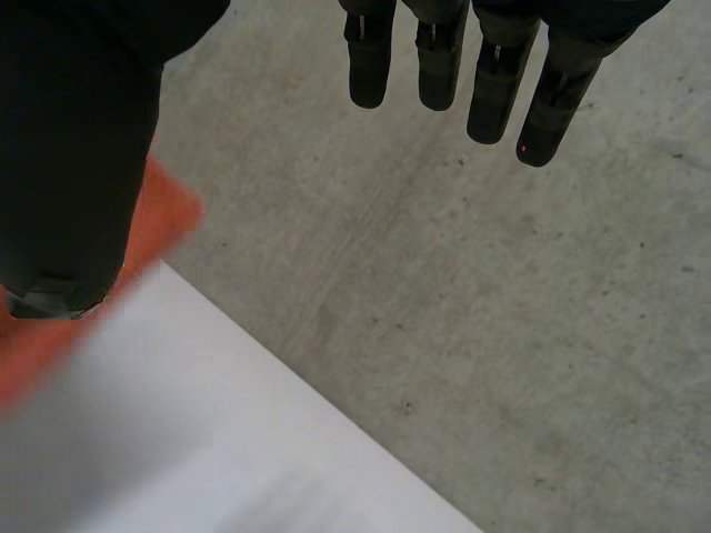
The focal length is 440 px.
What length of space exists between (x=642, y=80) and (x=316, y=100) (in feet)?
1.570

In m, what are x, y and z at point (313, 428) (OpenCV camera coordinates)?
(-0.052, 0.228, 0.603)

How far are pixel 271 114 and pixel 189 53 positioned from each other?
0.238m

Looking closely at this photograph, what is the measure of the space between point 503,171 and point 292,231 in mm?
349

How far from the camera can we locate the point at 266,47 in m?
0.785

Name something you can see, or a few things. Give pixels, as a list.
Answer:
- orange towel [154, 222]

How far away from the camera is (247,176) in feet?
2.573

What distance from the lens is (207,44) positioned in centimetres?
83.2

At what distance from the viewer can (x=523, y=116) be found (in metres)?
0.625

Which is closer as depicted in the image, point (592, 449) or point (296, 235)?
point (592, 449)

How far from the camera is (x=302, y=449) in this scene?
0.542 m

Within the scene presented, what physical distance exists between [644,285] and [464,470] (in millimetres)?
352

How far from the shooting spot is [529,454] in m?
0.599

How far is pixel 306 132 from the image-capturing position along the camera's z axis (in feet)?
2.453

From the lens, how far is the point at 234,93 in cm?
80.4

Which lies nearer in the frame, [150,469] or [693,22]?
[150,469]

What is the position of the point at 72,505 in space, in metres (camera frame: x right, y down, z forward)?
(-0.203, 0.177, 0.316)

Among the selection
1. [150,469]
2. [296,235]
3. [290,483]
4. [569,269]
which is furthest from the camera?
[296,235]
